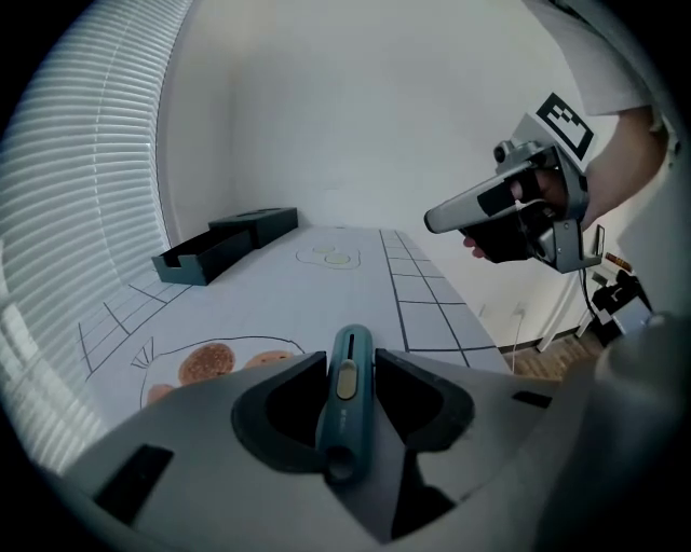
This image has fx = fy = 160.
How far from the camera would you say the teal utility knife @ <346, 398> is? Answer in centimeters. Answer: 7.3 centimetres.
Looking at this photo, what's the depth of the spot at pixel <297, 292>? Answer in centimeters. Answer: 19.4 centimetres.
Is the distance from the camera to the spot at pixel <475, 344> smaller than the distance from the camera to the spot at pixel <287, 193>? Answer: Yes.
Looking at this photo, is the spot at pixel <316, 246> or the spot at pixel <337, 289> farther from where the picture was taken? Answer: The spot at pixel <316, 246>.
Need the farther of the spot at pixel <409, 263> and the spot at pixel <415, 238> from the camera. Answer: The spot at pixel <415, 238>.
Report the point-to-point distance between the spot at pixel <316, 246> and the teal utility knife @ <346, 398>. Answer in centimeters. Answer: 30.8 centimetres.
